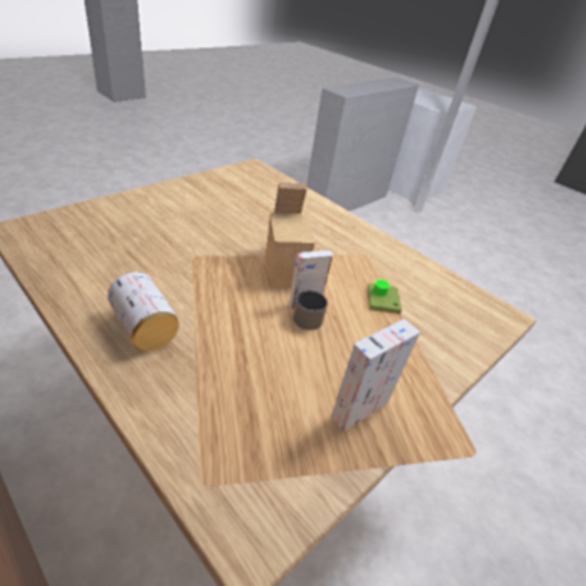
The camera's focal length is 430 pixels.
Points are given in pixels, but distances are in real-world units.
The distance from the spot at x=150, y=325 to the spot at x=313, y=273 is 11 inches.
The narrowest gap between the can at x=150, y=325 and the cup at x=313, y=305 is 7 inches.
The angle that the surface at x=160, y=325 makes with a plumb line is 0 deg.
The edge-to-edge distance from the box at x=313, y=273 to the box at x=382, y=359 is 8 inches.
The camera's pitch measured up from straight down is 51 deg.
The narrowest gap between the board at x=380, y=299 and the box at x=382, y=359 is 7 inches.
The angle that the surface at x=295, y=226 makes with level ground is 0 deg.
